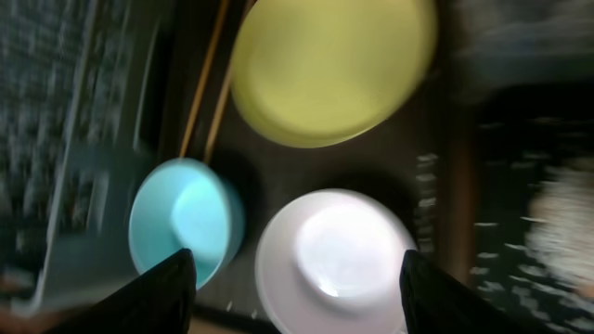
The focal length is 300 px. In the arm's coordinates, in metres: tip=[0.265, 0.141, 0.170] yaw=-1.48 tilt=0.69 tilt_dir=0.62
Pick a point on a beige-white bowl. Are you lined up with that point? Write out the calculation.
Beige-white bowl: at (335, 260)
Going straight down, the gripper lands at: (373, 236)
Offset right in the picture ≈ -0.034 m
Offset up in the picture ≈ -0.022 m
Picture right, in the arm's axes = (cos(yaw), sin(yaw)) = (cos(-1.48), sin(-1.48)) = (0.091, -0.996)
Picture up, in the arm's axes = (-sin(yaw), cos(yaw)) = (0.996, 0.091)
Move = offset right × picture right + offset up × picture up = -0.034 × (0.091, -0.996) + (-0.022) × (0.996, 0.091) = (-0.025, 0.032) m
Target = tip + move = (0.265, 0.141) + (-0.025, 0.032) = (0.240, 0.173) m
Distance to move = √((-0.025)² + 0.032²) = 0.041 m
Lined up (within 0.02 m)? 0.041 ≥ 0.02, so no
